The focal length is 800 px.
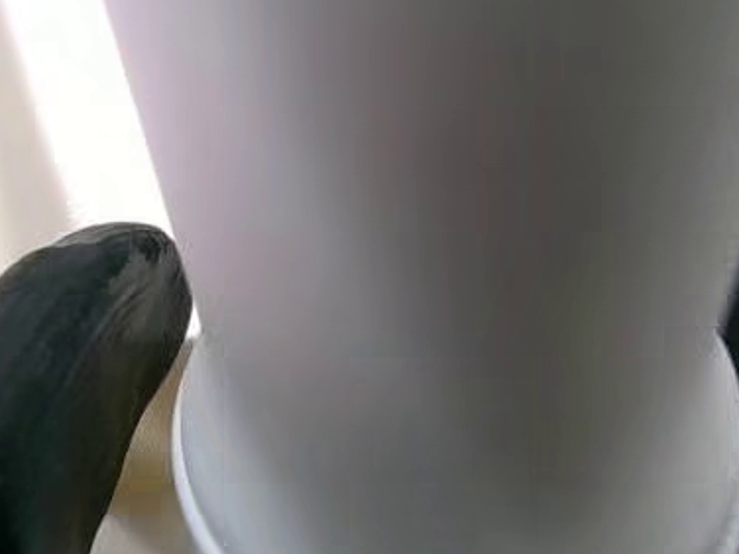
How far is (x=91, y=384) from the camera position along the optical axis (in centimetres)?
6.5

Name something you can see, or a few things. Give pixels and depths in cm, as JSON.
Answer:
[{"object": "table leg", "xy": [449, 120], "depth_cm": 4.9}]

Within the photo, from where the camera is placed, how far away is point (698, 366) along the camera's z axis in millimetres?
63

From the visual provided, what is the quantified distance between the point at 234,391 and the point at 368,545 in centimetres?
1.5

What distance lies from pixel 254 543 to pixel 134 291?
0.025 metres

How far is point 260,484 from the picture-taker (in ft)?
0.210

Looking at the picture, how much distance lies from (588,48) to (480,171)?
0.41 inches

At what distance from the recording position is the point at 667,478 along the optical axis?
6.3cm

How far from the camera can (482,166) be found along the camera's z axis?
0.168 ft

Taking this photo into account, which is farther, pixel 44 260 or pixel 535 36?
pixel 44 260

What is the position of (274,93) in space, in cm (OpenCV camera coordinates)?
(-0.6, -1.2, 5.2)

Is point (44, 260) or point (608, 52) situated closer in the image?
point (608, 52)

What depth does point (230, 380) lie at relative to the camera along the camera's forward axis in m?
0.063

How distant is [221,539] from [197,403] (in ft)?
0.037

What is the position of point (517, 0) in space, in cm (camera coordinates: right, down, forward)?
(0.9, -1.6, 4.5)

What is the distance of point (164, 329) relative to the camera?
76 millimetres

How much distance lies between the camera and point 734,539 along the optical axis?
69 mm
